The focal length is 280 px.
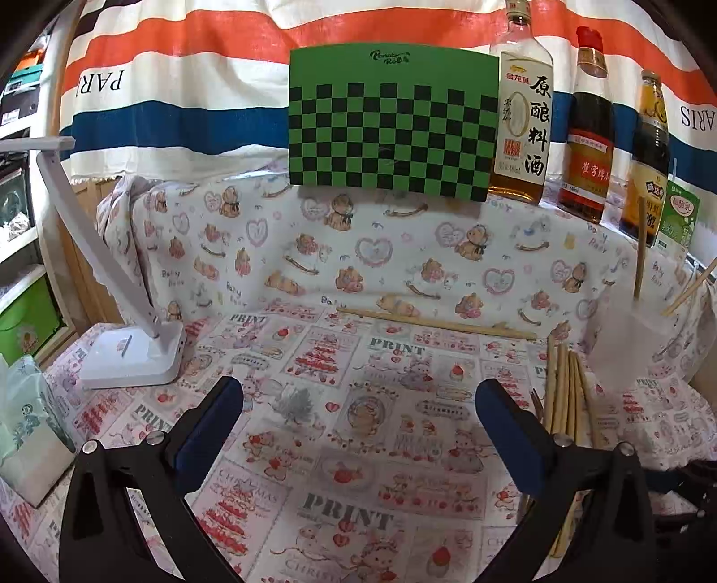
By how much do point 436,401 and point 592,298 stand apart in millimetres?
230

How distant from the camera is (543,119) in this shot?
0.593 ft

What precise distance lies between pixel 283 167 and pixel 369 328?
0.210 m

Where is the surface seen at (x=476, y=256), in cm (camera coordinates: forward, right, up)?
(24.9, 11.7, 4.2)

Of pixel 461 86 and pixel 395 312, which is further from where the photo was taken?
pixel 395 312

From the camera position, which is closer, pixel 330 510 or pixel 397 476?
pixel 330 510

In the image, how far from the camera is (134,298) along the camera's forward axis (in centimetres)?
19.1

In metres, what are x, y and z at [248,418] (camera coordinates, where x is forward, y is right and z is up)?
(0.182, -0.081, -0.089)

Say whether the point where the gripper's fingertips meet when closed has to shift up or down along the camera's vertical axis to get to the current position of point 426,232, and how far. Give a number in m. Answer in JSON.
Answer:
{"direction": "up", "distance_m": 0.097}

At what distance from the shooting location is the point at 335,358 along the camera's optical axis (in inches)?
9.69

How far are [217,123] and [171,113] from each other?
2.78 inches

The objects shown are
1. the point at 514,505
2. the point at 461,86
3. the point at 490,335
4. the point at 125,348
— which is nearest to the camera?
the point at 514,505

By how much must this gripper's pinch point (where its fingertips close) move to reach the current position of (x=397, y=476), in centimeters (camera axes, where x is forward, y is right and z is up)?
(1.9, 2.6, -7.9)

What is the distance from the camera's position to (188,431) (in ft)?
0.216

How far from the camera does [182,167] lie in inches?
9.94

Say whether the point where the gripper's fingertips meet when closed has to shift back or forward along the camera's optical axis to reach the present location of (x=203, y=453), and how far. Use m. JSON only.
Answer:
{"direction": "back", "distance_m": 0.063}

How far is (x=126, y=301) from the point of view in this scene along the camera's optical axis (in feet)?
0.596

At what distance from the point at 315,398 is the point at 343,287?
0.427 feet

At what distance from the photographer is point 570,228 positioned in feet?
0.680

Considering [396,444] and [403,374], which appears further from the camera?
[403,374]

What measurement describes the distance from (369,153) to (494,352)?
0.227 m

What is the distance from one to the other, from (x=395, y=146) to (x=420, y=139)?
0.070 feet

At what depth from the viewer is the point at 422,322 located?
29.5cm

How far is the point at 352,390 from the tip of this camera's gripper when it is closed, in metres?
0.093

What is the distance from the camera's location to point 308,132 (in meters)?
0.199

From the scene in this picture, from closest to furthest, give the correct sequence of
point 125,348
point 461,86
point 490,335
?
1. point 461,86
2. point 125,348
3. point 490,335

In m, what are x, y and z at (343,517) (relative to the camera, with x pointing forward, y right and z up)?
(0.124, -0.008, -0.127)
